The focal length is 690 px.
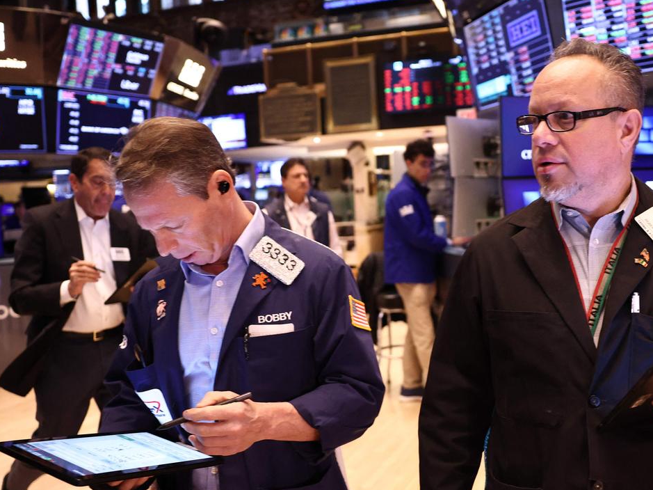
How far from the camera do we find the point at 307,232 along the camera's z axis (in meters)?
5.60

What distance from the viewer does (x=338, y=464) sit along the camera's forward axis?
1.61 metres

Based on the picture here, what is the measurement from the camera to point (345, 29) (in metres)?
12.0

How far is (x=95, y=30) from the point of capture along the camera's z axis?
671 cm

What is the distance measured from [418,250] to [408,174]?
594 mm

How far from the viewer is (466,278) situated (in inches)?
60.2

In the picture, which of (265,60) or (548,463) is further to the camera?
(265,60)

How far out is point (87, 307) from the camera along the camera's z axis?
9.88 ft

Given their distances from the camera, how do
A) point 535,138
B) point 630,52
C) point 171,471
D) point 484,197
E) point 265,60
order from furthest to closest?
point 265,60
point 484,197
point 630,52
point 535,138
point 171,471

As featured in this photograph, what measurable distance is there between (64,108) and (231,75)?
622 cm

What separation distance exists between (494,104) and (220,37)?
7350 millimetres

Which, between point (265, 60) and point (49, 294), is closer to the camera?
point (49, 294)

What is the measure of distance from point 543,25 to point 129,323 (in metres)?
3.16

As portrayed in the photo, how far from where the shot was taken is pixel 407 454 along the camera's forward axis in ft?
13.6

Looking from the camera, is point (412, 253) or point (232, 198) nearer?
point (232, 198)

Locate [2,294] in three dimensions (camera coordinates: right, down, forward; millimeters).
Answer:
(-2844, 436, 6092)

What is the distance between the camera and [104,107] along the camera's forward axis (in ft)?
23.5

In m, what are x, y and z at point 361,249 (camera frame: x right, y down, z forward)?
(0.56, 0.07, 11.02)

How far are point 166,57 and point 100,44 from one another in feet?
2.59

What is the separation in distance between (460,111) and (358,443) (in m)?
2.80

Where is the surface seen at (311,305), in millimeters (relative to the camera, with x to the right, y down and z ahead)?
(-33, 136, 1546)

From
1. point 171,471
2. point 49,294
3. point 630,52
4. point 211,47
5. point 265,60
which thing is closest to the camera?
point 171,471

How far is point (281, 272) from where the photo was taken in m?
1.55
